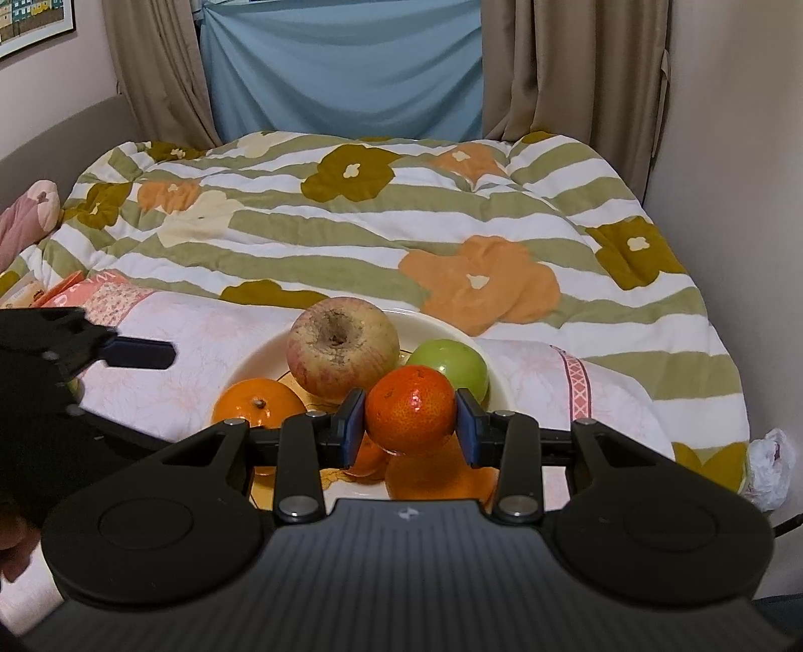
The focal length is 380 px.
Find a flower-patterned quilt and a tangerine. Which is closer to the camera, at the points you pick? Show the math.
Flower-patterned quilt: pixel (525, 240), depth ≈ 68.5 cm
Tangerine: pixel (411, 408), depth ≈ 12.2 cm
Comparison: 12.2 < 68.5
Closer to the camera: tangerine
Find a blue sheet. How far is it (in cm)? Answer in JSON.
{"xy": [352, 68], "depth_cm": 119.5}
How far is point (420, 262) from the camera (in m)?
0.67
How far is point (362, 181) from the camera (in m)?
0.84
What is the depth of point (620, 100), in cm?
94.8
